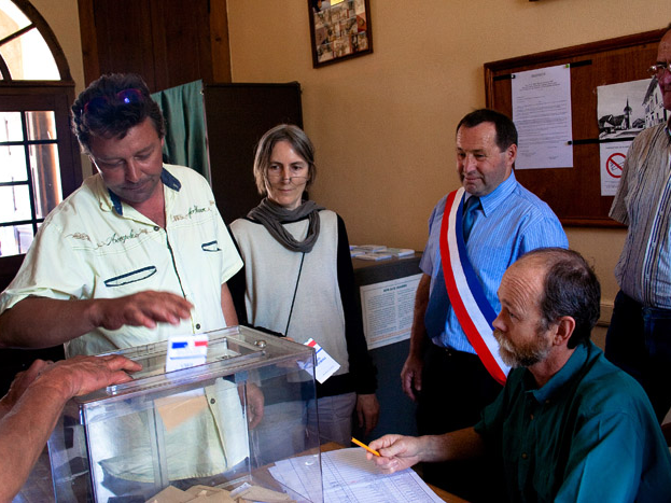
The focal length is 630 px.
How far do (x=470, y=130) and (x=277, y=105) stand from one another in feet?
6.04

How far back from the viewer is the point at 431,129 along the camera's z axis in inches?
118

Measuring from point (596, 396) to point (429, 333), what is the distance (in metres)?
0.97

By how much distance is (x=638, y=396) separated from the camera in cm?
116

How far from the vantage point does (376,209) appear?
3.40 m

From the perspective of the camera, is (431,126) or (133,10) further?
(133,10)

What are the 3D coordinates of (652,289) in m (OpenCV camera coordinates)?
(0.89, 0.11, 1.79)

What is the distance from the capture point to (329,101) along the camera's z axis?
3617 mm

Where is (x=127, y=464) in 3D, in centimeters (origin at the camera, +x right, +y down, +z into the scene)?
(-35, 36, 106)

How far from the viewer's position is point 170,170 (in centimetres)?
163

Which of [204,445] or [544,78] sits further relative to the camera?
[544,78]

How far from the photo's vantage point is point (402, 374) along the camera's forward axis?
234cm

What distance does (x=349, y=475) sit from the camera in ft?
4.46

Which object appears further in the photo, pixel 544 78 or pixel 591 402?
pixel 544 78

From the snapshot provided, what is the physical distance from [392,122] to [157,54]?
1.97m

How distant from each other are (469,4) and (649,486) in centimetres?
218

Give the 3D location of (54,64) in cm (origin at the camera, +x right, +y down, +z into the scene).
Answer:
(-188, -126, 417)

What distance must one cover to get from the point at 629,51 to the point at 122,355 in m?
1.96

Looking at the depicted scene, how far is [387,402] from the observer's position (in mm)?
2753

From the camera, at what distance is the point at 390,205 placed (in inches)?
130

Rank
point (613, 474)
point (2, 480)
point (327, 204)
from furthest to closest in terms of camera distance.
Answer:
point (327, 204) → point (613, 474) → point (2, 480)

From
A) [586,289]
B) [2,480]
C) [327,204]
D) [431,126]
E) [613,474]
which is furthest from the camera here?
[327,204]

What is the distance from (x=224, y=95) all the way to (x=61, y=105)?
4.93 feet
